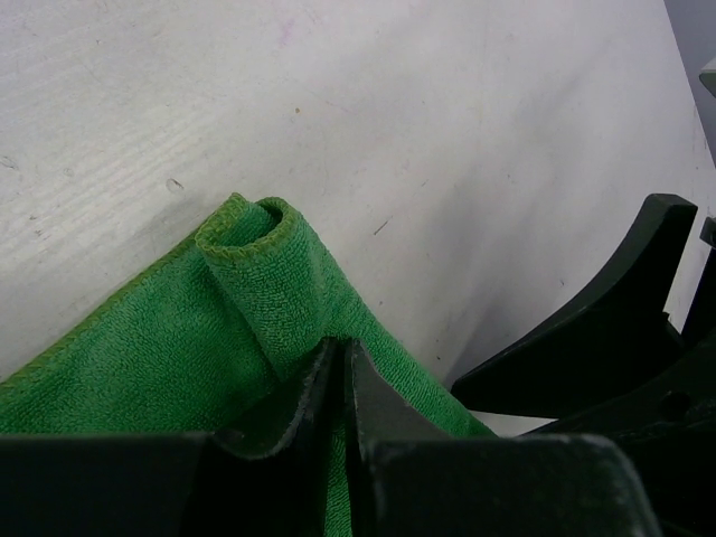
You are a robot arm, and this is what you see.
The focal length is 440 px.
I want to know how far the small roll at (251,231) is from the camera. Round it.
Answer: Approx. 13cm
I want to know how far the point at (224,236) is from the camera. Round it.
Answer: Approx. 12cm
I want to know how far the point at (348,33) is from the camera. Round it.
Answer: Approx. 18cm
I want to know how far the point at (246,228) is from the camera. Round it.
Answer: Approx. 13cm
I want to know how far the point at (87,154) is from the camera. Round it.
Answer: Approx. 12cm
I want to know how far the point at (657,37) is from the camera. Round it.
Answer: Approx. 37cm
